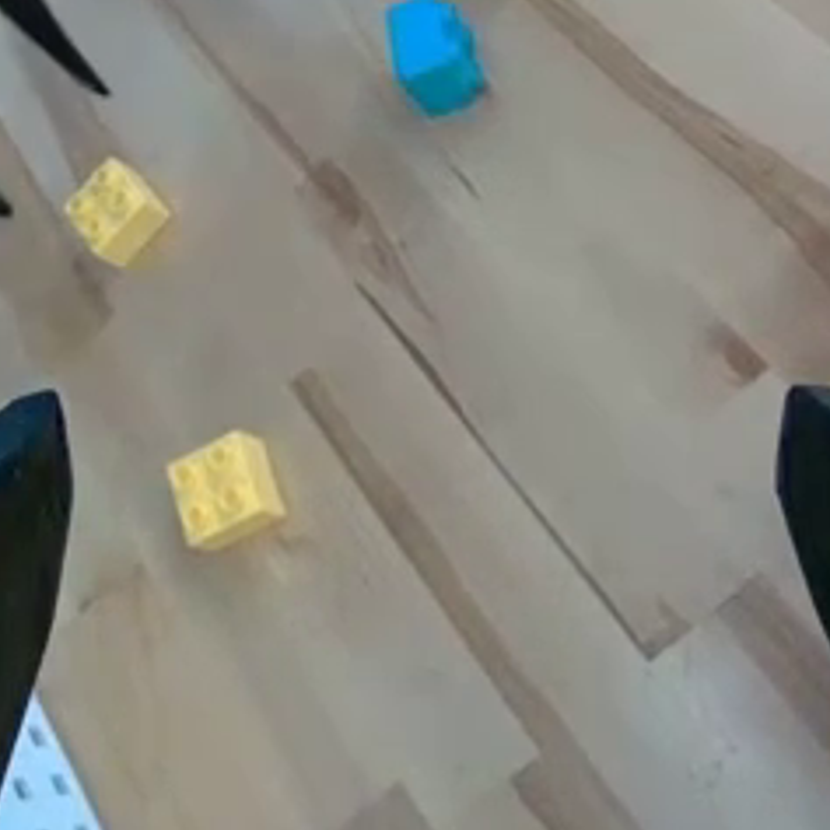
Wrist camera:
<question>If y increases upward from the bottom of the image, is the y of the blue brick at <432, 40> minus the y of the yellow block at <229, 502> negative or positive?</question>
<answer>Positive.</answer>
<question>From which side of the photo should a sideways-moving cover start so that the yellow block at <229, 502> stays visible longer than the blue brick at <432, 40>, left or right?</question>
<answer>Right.</answer>
